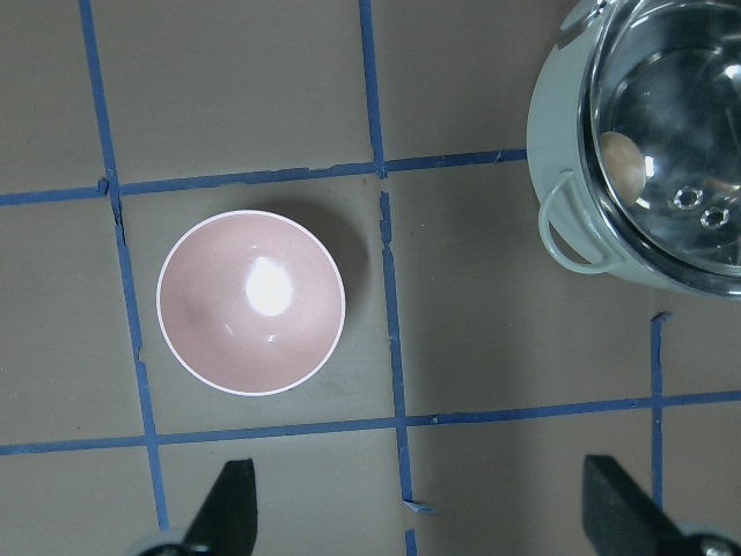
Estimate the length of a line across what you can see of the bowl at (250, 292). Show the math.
True size ≈ 14.9 cm
Opposite edges: (183, 235), (317, 370)
Apparent size = √((317 − 183)² + (370 − 235)²) = 190 px
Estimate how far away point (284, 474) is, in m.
0.518
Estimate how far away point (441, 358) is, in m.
0.498
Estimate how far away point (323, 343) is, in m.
0.444
